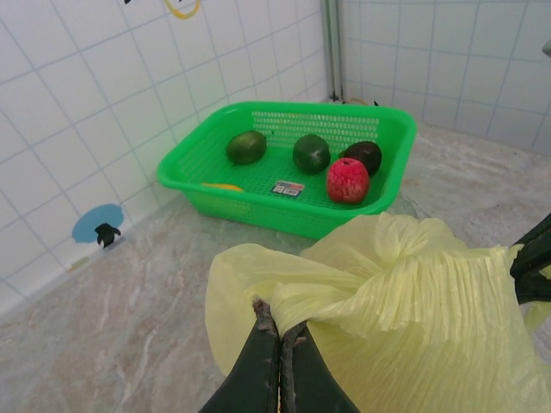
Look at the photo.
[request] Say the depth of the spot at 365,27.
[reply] That's 72.8 cm.
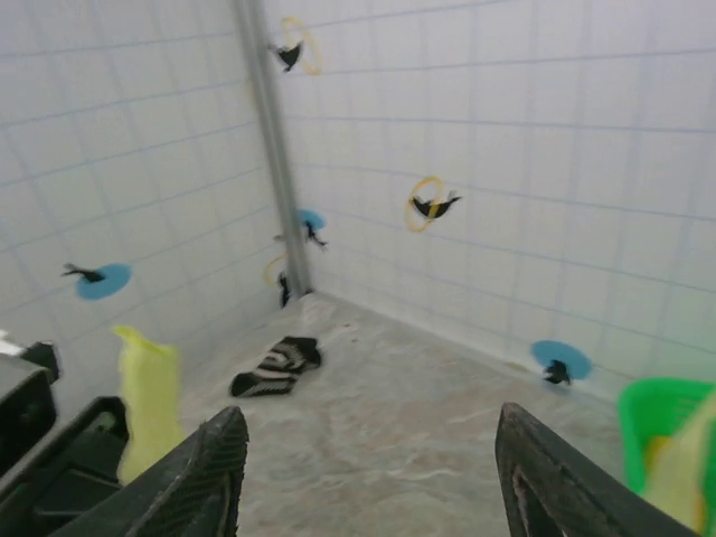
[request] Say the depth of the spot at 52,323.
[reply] That's 65.7 cm.
